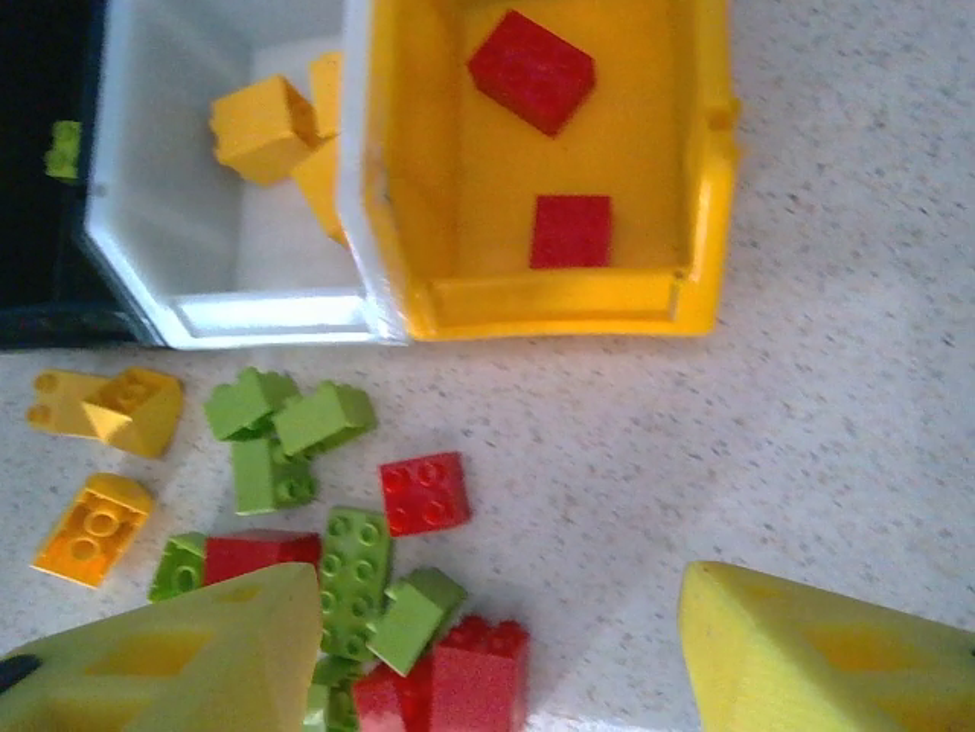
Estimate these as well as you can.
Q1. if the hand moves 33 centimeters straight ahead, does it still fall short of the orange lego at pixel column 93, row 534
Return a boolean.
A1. False

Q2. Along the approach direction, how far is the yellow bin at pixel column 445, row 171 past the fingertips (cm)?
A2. 20.6 centimeters or so.

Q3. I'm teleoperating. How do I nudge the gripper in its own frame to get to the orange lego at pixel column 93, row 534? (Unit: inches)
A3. In gripper coordinates, the offset from the fingertips to the orange lego at pixel column 93, row 534 is 7.6 inches left, 4.8 inches down and 5.9 inches forward.

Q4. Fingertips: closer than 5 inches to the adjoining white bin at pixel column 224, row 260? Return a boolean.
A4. False

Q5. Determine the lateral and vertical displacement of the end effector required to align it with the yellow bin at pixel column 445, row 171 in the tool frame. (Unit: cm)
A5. To center the yellow bin at pixel column 445, row 171 on the tool axis, the gripper moves 2.2 centimeters left and 3.5 centimeters up.

